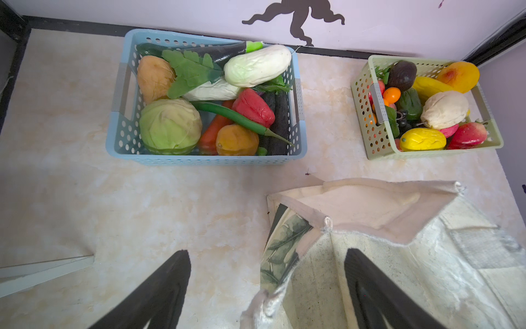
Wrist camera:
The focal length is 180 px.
In OpenGL-style texture coordinates with v = 0 at the bottom of the image, which has the smaller v, the green cabbage located at (170,125) or the white cabbage located at (258,66)?
(A) the white cabbage (B) the green cabbage
B
Which direction, left or right, in the camera's frame, would you tell someone to slide the green cabbage located at (170,125) so it sits level with the gripper side to side?
(A) right (B) left
A
Horizontally speaking, is the red pepper located at (254,108) between the green cabbage located at (170,125) and the left edge of the image?
(A) no (B) yes
A
